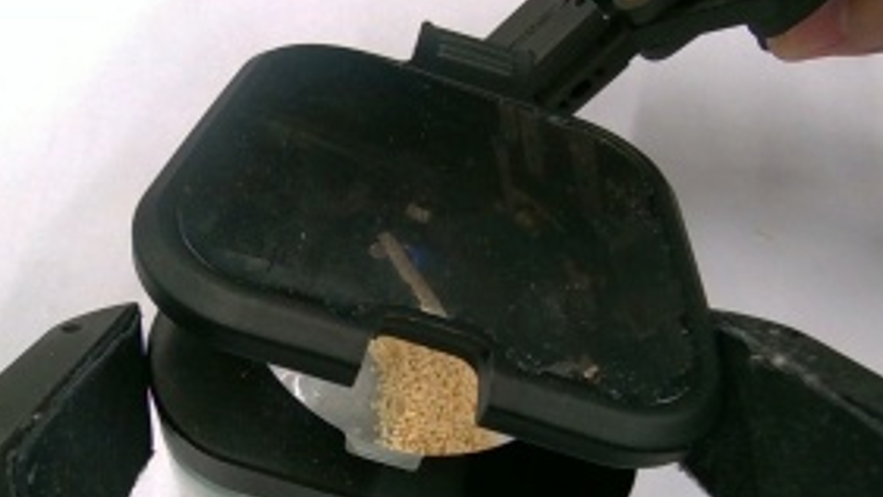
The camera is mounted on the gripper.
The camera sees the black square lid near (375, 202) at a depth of 8.4 centimeters.
